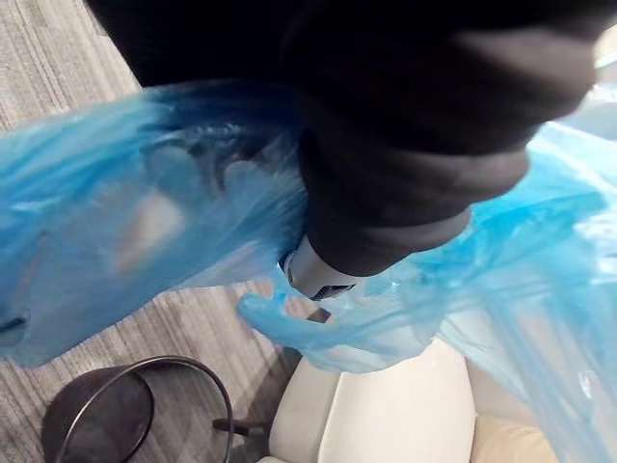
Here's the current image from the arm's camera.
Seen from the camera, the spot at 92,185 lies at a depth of 0.09 metres.
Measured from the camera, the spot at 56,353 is 0.13 metres away.
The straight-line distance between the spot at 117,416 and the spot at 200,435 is 0.19 metres.
